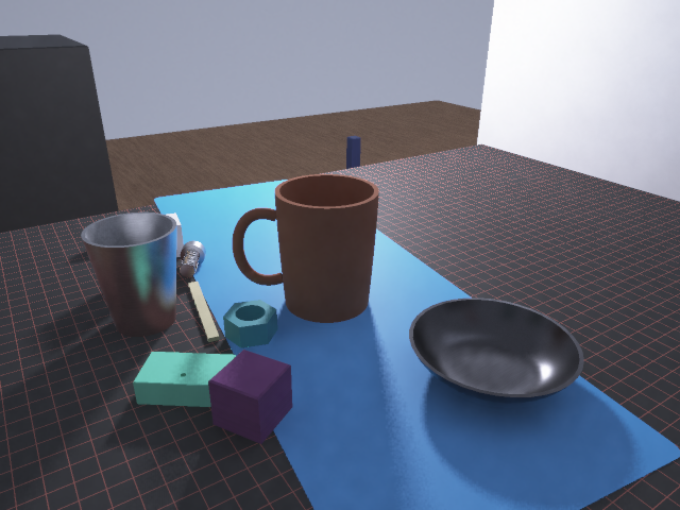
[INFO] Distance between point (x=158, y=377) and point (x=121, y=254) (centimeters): 10
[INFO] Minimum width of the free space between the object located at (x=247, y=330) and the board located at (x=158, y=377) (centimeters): 3
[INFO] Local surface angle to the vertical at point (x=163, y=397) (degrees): 0
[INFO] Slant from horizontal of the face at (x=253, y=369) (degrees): 0
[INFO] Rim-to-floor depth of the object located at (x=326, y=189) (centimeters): 11
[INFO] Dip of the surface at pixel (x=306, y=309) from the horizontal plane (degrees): 86
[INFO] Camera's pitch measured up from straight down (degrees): 64
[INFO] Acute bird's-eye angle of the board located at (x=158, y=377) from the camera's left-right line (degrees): 3
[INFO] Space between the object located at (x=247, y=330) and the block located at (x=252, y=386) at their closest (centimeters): 5
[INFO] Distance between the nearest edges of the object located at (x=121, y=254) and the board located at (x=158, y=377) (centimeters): 5
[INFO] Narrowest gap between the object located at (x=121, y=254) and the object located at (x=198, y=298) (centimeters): 2
